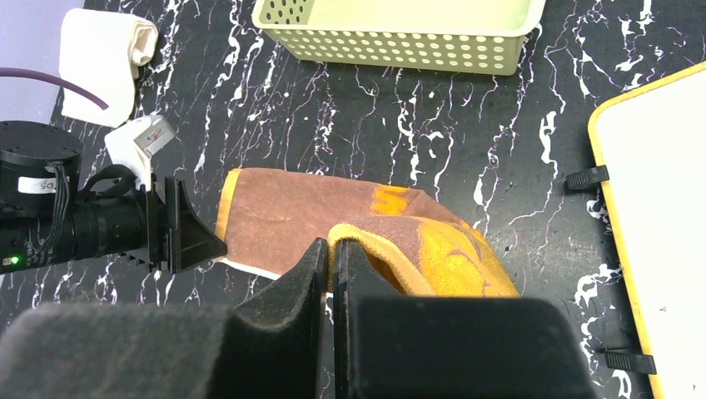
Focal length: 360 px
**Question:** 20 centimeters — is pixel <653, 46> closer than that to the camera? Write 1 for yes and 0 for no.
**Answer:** 0

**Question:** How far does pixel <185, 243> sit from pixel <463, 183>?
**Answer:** 30.1 centimeters.

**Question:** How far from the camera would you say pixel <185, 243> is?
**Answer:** 38.8 centimeters.

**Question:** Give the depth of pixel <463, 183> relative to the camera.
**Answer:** 36.7 centimeters.

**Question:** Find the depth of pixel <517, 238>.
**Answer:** 33.9 centimeters.

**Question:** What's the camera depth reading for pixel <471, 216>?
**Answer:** 35.8 centimeters.

